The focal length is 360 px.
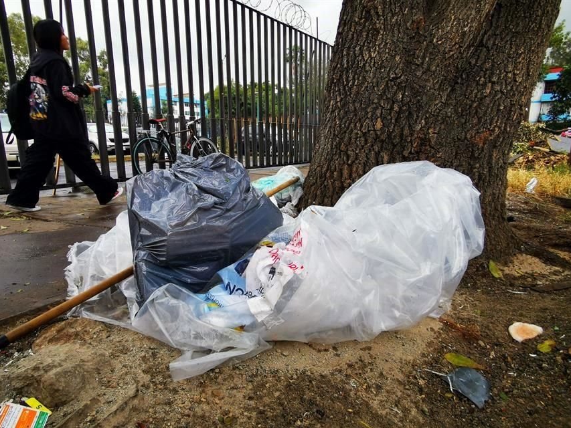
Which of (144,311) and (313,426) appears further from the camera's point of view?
(144,311)

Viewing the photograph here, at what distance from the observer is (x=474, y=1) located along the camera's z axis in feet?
5.75

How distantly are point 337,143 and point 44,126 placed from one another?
2.43 metres

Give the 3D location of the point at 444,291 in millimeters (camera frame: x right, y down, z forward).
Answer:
(630, 310, 1458)

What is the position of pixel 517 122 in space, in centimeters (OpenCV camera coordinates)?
(125, -50, 199)

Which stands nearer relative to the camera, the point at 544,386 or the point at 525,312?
the point at 544,386

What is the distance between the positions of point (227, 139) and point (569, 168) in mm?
5255

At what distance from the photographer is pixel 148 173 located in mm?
1719

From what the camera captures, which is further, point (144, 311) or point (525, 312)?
point (525, 312)

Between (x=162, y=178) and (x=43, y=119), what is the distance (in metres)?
1.97

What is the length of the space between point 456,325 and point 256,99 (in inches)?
214

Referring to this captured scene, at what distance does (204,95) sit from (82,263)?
13.4 ft

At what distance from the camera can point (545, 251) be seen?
2.26 meters

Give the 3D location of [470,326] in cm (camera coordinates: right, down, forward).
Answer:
(79, 48, 158)

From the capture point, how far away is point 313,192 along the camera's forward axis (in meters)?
2.26

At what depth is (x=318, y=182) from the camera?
2.23 m

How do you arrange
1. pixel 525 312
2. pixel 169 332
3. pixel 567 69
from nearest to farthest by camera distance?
pixel 169 332 < pixel 525 312 < pixel 567 69

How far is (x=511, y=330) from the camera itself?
1550 millimetres

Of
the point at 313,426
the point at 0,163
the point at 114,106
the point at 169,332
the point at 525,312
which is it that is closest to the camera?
the point at 313,426

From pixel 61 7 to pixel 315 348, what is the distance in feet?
13.6

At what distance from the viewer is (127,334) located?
1.36m

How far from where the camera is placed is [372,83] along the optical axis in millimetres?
1955

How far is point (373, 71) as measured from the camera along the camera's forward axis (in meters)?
1.95
